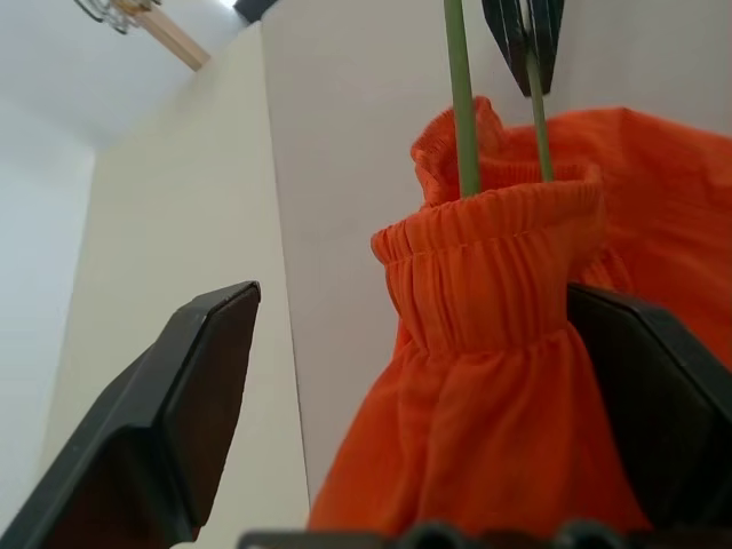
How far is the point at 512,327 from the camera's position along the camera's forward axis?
3.19 inches

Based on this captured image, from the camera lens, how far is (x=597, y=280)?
0.130m

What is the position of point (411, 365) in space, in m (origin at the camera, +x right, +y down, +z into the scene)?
(0.009, 0.018, 0.089)

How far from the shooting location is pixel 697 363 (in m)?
0.066

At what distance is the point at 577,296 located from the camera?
0.290 feet

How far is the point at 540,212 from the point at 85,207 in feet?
2.783

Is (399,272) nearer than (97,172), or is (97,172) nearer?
(399,272)

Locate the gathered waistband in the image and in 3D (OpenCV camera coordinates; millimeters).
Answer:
[492, 262], at (23, -2, 80)

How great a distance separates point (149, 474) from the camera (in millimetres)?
61

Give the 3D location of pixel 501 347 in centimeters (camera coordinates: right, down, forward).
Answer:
(2.4, 1.3, 8.1)

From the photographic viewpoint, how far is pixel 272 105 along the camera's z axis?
0.532m

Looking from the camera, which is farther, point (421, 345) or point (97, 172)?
point (97, 172)

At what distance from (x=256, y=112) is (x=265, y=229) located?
0.605ft

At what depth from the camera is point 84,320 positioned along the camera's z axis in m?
0.619

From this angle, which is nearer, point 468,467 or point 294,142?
point 468,467

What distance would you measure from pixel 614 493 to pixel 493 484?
2.0 cm

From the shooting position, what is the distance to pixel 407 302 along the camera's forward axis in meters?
0.088

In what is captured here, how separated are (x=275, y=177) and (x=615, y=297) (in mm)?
430
